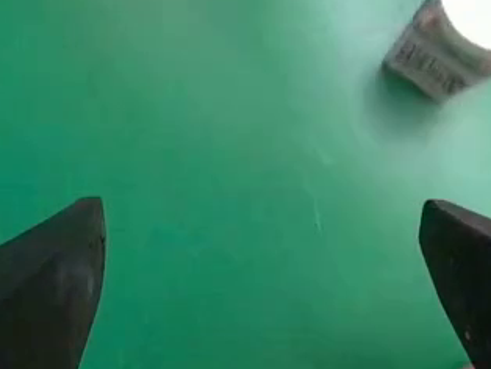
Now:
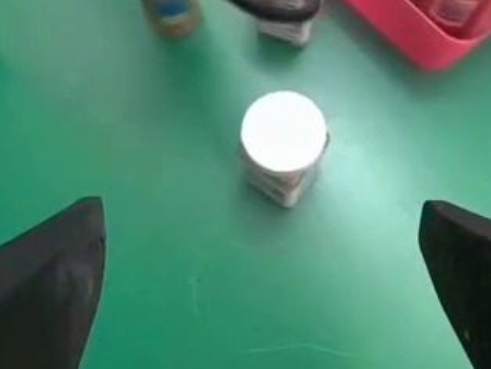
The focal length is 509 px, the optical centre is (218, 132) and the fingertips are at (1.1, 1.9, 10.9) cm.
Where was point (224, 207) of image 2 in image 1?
[347, 98]
